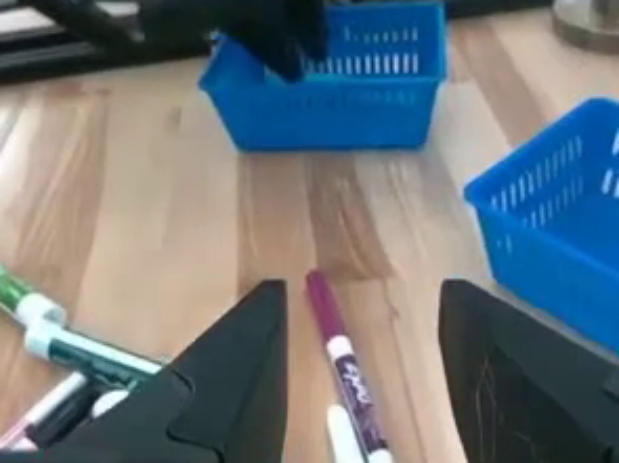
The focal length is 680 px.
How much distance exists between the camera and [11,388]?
33.0cm

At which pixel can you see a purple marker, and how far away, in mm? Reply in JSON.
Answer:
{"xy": [340, 369], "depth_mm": 307}

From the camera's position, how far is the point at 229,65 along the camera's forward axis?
0.45 m

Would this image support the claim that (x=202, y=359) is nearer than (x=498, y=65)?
Yes

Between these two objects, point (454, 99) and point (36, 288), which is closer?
point (36, 288)

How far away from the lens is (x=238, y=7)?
1.183 feet

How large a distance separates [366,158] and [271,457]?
0.36 metres

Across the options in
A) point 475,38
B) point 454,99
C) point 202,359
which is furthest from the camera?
point 475,38

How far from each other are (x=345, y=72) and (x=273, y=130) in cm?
9.3

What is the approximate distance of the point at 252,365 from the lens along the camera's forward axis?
76 millimetres

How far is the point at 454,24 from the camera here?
22.27 inches

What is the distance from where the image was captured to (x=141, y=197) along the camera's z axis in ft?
1.42

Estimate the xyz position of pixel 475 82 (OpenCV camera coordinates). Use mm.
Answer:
(121, -109, 492)

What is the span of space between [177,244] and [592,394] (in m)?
0.34

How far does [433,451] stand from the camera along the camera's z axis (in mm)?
282

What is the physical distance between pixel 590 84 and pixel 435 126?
0.12 metres

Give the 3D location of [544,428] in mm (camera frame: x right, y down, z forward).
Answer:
(24, 20, 72)

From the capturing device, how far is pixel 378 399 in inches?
11.97
